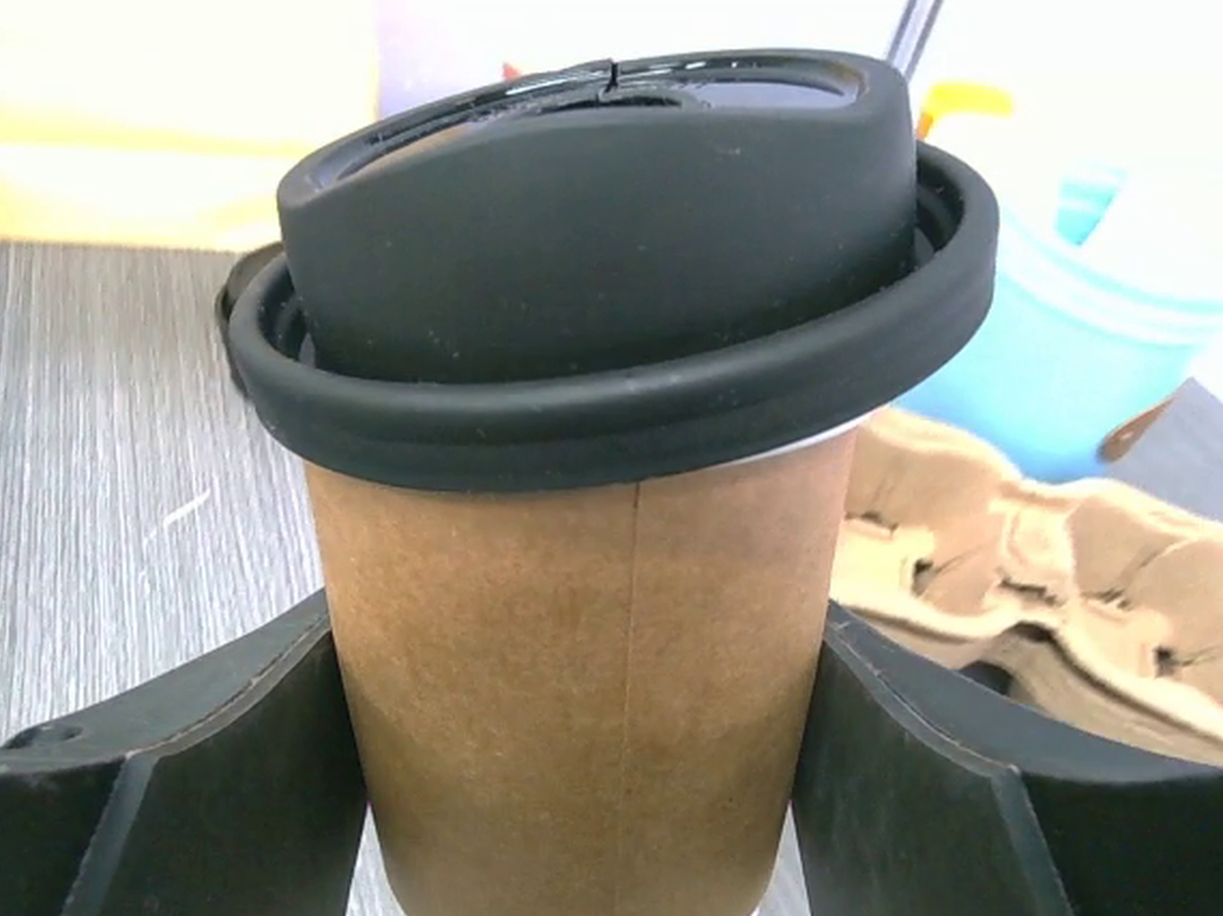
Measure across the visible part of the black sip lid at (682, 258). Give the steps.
Physical size ≈ 7.9 cm
Edge pixels: (229, 341), (991, 203)
Size in pixels = √((991 - 229)² + (341 - 203)²) = 774 px
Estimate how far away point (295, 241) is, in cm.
8.2
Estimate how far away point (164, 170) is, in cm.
44.8
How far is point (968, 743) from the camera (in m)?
0.08
